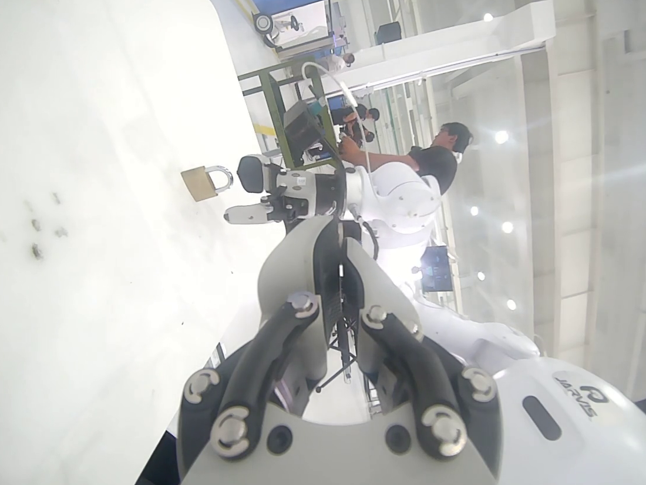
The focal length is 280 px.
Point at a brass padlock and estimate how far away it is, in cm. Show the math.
Location: (198, 181)
Edge pixels: (204, 166), (213, 196)
Apparent size = sqrt((213 - 204)^2 + (196 - 166)^2) = 31 px
Actual size: about 4.2 cm
Depth = focal length * actual size / apparent size = 280 * 4.2 / 31 = 37.9 cm
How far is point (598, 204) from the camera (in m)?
3.400
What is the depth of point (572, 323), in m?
4.004
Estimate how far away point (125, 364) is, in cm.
22.9
